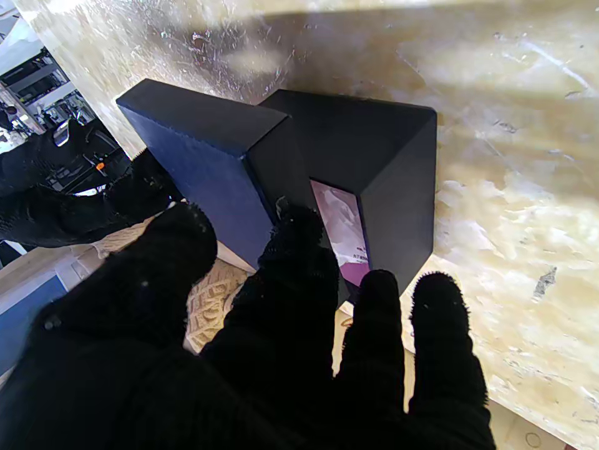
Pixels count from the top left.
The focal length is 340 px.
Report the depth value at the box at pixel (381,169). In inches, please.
6.8 in
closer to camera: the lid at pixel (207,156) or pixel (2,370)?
The lid at pixel (207,156)
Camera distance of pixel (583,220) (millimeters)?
184 mm
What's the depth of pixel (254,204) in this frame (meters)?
0.141 m
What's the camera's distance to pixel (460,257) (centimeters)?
26.6 cm
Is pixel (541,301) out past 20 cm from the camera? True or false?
True
